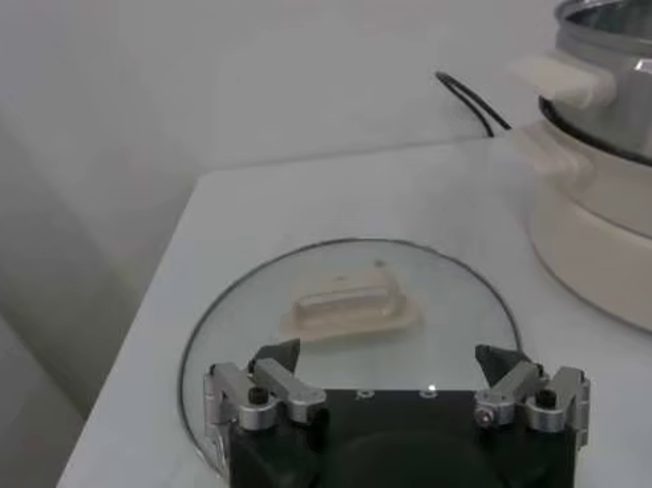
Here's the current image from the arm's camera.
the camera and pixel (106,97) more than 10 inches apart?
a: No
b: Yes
b
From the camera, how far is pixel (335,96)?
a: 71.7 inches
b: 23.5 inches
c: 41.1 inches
b
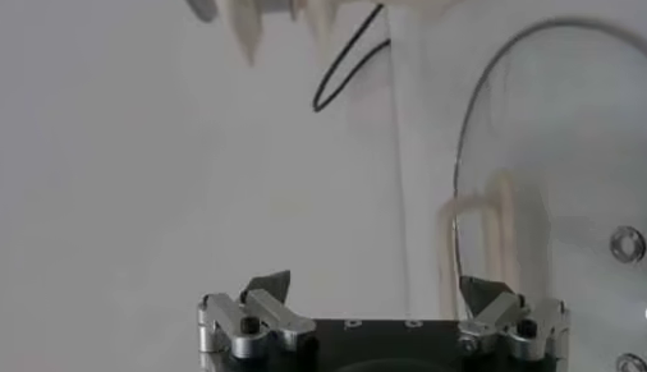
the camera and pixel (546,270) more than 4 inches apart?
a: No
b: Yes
b
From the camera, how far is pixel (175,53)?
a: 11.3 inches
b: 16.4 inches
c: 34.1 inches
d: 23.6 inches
d
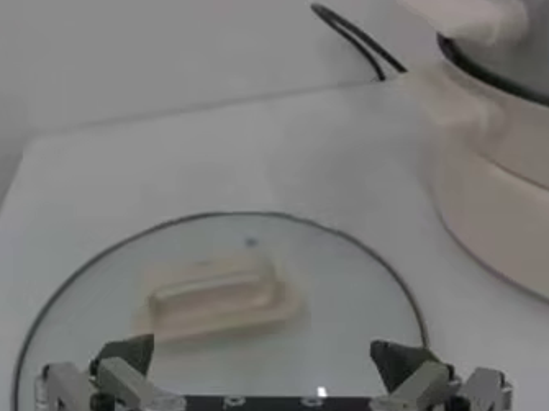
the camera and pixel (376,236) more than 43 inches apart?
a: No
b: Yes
a
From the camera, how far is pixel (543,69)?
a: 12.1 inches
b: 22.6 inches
a
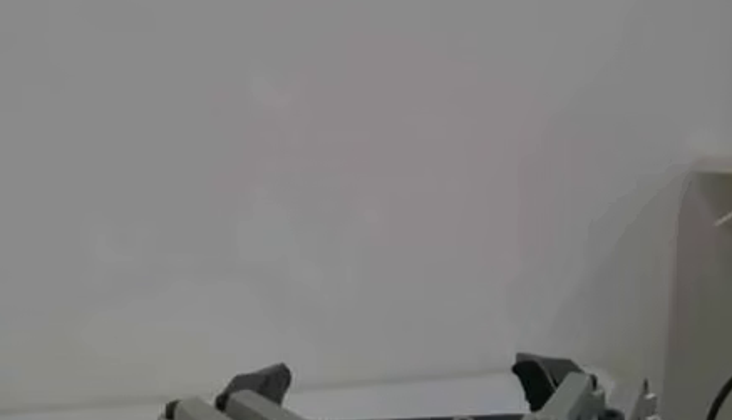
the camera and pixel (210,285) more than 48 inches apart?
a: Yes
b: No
b
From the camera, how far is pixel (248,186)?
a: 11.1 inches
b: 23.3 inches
b
